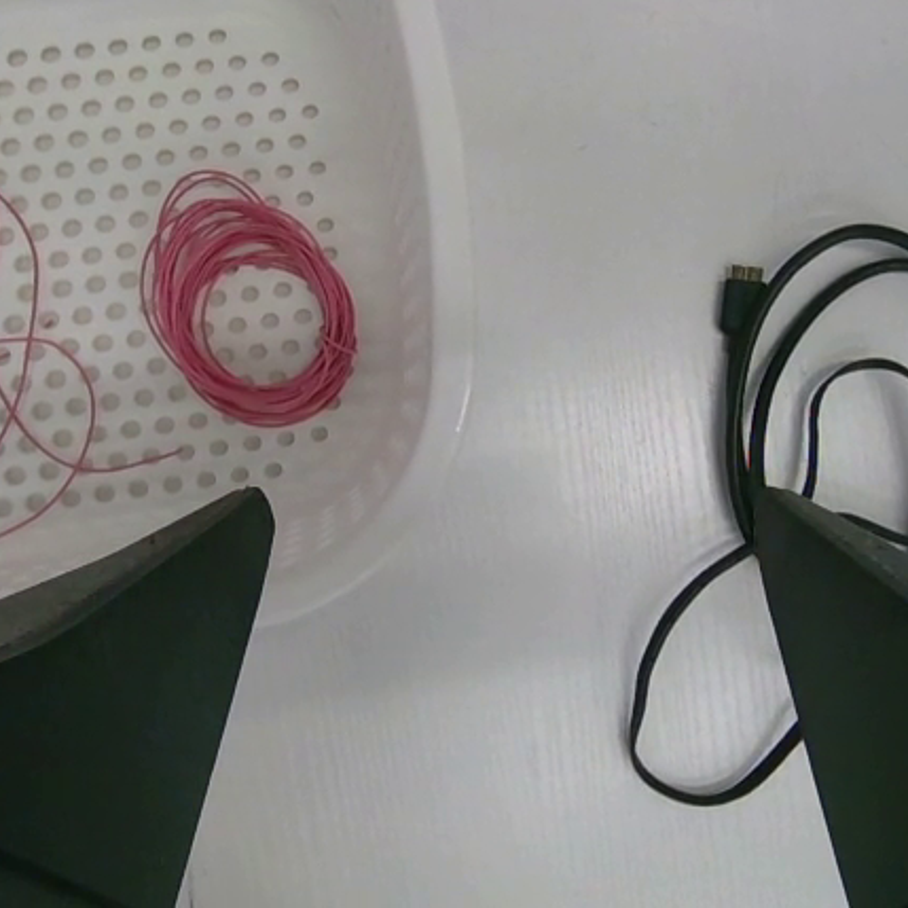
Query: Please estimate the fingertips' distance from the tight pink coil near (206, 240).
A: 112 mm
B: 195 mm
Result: B
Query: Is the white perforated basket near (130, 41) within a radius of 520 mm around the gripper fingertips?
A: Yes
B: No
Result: A
